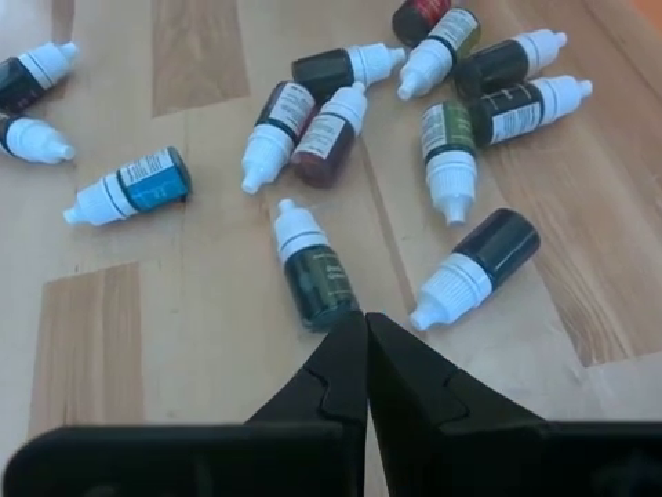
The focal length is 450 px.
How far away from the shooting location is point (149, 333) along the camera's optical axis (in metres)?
0.15

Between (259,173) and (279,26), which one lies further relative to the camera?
(279,26)

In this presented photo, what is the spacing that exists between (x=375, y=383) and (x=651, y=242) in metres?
0.13

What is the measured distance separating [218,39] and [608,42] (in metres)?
0.18

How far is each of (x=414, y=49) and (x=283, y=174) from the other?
0.08 meters

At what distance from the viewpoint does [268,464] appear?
3.5cm

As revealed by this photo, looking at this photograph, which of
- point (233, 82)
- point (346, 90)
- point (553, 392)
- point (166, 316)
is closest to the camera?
point (553, 392)

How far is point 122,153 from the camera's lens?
0.638 ft

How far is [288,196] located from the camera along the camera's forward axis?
0.18 metres

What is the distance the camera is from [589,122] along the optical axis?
182mm

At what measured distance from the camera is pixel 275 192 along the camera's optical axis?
178 mm

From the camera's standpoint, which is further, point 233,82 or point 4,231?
point 233,82

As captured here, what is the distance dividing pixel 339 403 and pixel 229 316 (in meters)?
0.10

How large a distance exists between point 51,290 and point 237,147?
9.2cm

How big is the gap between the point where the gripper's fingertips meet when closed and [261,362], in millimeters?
52

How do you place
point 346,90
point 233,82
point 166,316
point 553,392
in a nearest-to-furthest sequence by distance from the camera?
point 553,392
point 166,316
point 346,90
point 233,82

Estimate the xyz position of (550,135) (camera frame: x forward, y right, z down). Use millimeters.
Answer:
(180, 88, -45)

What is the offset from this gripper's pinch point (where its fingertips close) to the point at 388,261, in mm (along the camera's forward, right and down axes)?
(51, 12, -14)

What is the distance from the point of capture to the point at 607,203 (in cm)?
16.4

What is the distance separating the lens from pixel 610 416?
13.2cm

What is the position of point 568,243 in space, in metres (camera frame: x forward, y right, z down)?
(0.158, 0.083, -0.002)

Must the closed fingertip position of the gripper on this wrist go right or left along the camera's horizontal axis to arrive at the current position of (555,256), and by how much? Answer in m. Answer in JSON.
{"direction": "right", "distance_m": 0.070}

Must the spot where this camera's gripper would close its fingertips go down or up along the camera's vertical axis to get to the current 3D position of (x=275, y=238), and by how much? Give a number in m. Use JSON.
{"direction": "up", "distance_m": 0.023}

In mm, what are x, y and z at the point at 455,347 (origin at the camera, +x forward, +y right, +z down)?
(145, 40, 32)

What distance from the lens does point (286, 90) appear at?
6.97 inches

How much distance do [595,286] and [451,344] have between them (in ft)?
0.17

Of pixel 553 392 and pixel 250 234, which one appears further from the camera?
pixel 250 234
